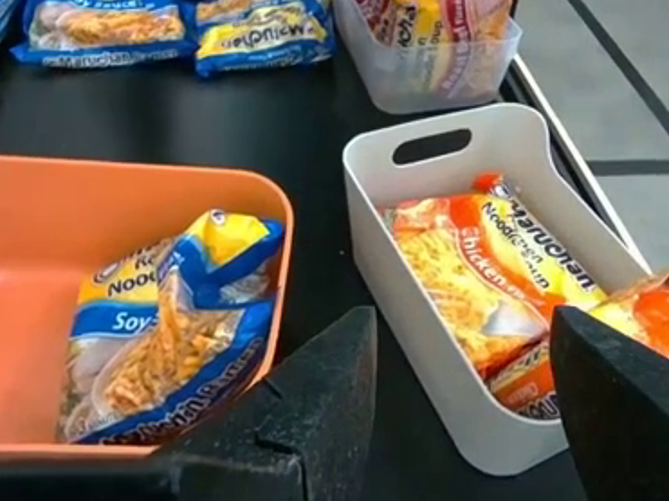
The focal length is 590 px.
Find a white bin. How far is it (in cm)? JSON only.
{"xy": [392, 67], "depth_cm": 45.0}
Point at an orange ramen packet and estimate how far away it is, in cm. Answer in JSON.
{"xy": [494, 269], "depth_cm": 34.0}
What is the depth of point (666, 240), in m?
1.617
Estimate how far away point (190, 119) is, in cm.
46.2
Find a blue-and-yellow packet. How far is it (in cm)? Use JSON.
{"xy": [264, 26], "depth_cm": 51.0}
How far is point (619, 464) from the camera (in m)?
0.081
